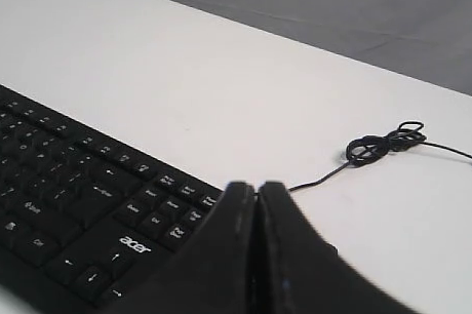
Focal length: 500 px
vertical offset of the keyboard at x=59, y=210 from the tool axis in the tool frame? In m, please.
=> 0.114 m down
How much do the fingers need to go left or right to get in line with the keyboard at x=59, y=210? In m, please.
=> 0.127 m to the left
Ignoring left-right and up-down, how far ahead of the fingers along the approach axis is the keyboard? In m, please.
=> 0.197 m
